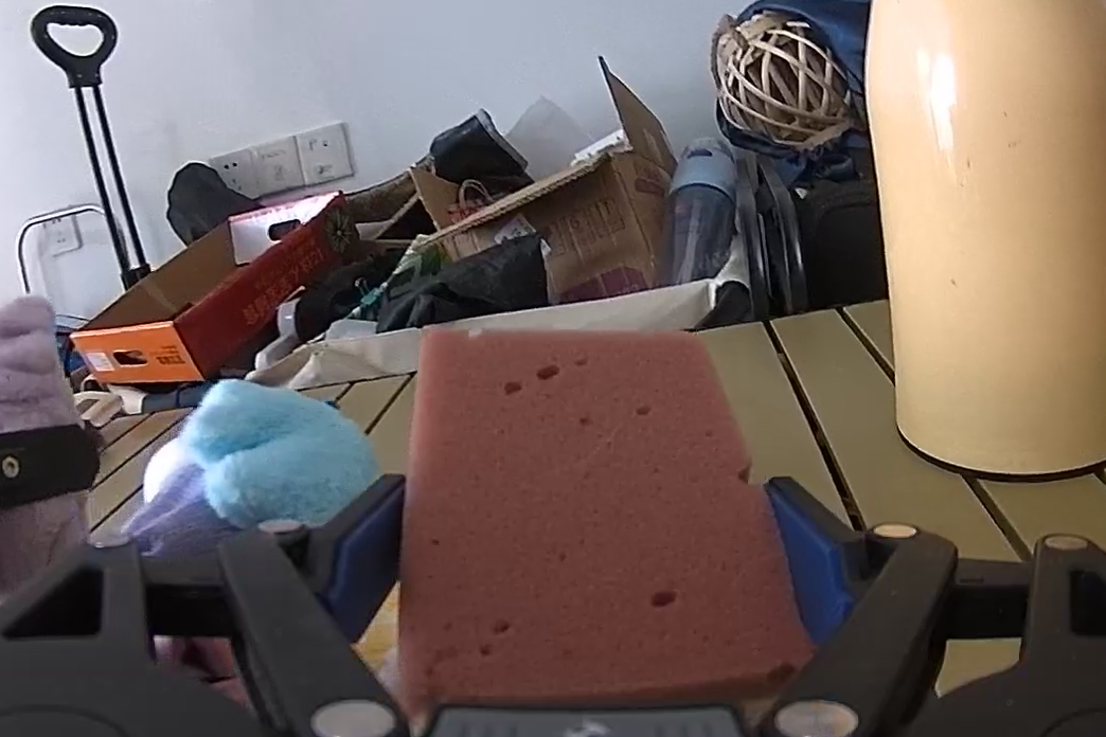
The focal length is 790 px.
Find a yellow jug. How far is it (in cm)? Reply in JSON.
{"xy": [1012, 136], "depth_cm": 28.2}
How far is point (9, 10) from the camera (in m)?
1.17
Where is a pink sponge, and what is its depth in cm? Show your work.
Pixel: (588, 496)
Endpoints: (404, 527), (769, 506)
Size in the image = √((769 − 404)² + (527 − 506)²) = 366 px
True size ≈ 6.0 cm
Depth = focal length × true size / size in the image = 790 × 6.0 / 366 = 13.0 cm
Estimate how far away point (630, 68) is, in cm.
114.0
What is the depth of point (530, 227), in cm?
79.7
